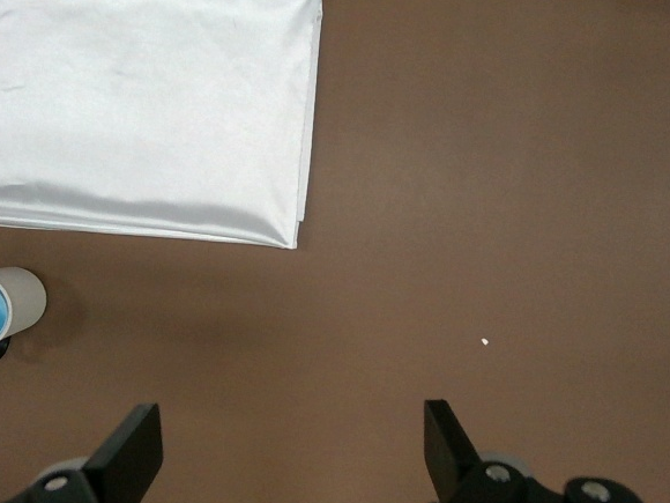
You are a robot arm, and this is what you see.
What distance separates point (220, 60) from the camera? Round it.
Approx. 58 cm.

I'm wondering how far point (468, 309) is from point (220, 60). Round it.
Approx. 48 cm.

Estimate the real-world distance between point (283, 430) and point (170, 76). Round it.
Approx. 51 cm.

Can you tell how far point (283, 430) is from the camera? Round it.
Approx. 63 cm.

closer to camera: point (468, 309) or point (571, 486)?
Point (571, 486).

